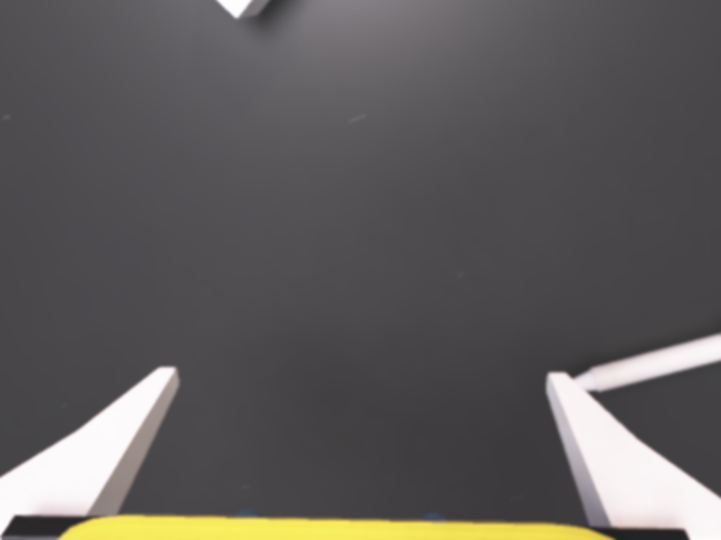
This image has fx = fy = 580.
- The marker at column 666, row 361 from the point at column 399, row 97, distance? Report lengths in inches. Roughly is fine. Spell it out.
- seven inches
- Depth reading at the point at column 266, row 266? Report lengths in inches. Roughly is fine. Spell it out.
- eleven inches
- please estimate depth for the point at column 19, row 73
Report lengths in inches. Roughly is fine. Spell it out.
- ten inches
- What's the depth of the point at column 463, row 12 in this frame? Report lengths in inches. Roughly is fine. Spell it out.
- nine inches
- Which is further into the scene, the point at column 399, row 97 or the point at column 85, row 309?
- the point at column 85, row 309
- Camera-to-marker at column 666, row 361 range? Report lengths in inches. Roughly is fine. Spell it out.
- eleven inches
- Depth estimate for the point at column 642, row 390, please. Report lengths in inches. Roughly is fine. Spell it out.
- eleven inches
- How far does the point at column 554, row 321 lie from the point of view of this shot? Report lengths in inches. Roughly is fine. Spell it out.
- eleven inches
